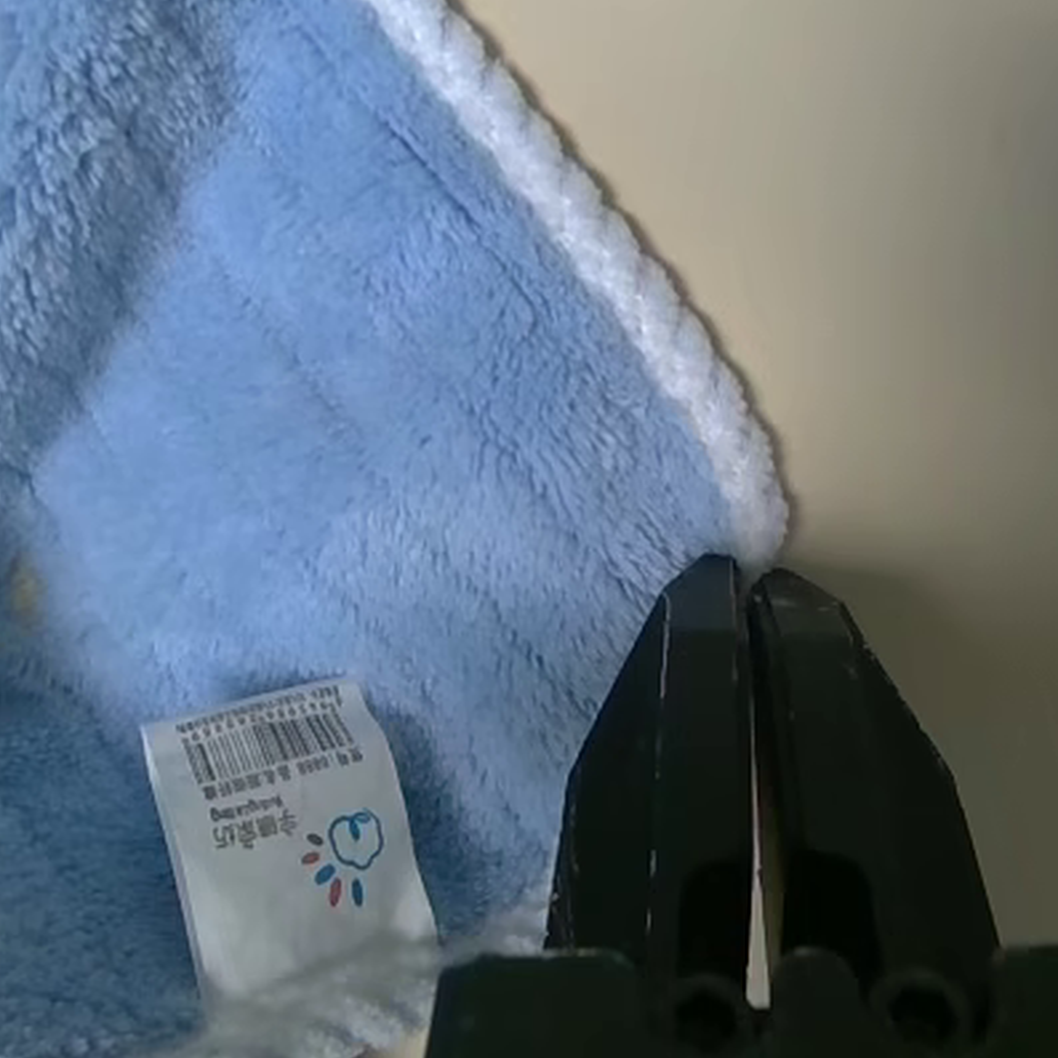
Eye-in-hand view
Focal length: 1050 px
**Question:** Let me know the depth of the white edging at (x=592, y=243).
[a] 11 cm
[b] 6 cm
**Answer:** a

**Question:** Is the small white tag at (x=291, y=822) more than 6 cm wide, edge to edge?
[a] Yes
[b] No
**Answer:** b

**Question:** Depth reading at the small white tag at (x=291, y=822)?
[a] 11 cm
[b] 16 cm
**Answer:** a

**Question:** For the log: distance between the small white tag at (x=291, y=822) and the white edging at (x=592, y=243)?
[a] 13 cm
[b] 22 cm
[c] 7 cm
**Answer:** c

